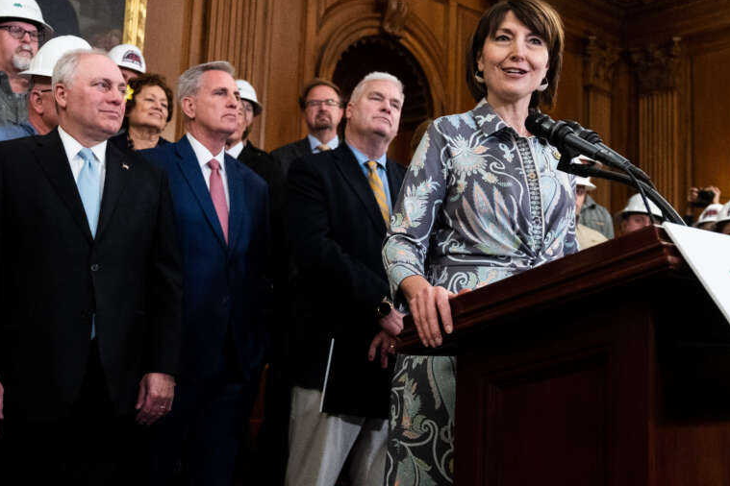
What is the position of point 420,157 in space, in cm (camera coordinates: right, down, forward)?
(10, -15, 138)

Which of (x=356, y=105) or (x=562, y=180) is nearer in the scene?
(x=562, y=180)

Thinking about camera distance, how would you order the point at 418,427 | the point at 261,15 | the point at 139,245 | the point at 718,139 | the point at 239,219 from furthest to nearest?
the point at 718,139
the point at 261,15
the point at 239,219
the point at 139,245
the point at 418,427

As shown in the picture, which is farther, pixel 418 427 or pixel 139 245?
pixel 139 245

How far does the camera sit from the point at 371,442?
2.26 m

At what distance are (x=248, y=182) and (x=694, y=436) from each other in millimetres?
1847

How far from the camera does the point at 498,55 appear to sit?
142 centimetres

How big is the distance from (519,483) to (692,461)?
209mm

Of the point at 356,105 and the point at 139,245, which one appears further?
the point at 356,105

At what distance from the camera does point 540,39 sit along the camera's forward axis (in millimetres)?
1421

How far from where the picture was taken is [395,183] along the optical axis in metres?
2.53

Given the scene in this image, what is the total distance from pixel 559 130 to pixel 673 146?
7.28m

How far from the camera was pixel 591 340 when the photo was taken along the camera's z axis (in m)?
0.91

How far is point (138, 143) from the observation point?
3.20m

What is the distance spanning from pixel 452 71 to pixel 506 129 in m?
5.31

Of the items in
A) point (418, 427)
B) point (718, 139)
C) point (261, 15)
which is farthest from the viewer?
point (718, 139)

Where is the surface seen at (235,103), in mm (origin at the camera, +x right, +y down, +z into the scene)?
(-423, -455, 2475)

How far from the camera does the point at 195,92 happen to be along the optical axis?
252 centimetres

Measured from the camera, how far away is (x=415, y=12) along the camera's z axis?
6275mm

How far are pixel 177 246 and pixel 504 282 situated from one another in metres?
1.28

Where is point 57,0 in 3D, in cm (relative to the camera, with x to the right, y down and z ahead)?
(-176, -139, 428)

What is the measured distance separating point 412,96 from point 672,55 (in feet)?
10.0

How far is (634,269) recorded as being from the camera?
0.83 metres
